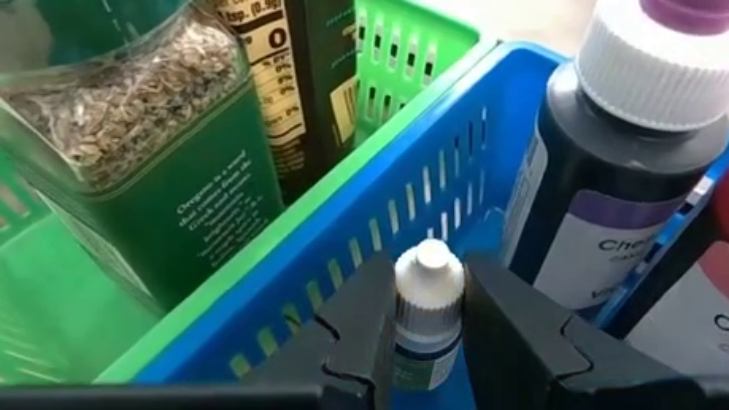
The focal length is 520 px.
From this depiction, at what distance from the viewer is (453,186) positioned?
14.6 centimetres

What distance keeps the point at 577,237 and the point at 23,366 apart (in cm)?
13.5

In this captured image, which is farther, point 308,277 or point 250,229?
point 250,229

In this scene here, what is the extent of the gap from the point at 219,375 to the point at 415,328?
39 millimetres

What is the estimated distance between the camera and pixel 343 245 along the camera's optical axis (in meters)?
0.116

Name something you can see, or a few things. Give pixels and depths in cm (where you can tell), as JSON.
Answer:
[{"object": "blue bin", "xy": [358, 251]}, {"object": "small white-capped bottle", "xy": [424, 317], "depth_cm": 10.0}]

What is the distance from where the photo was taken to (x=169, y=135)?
96mm

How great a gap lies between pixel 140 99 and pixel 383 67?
0.105 m

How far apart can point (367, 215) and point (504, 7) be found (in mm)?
1812

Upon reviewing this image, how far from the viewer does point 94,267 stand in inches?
6.64

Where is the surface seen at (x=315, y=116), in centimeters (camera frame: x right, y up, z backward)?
(-1.4, 2.6, -15.4)

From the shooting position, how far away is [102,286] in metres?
0.165

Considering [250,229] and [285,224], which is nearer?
[285,224]

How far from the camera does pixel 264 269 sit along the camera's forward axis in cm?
10.2

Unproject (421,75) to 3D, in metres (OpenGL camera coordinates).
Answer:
(0.019, 0.043, -0.169)

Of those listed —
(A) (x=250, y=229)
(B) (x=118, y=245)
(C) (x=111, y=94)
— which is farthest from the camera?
(A) (x=250, y=229)

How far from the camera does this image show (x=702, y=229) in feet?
0.305

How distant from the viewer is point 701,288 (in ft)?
0.312
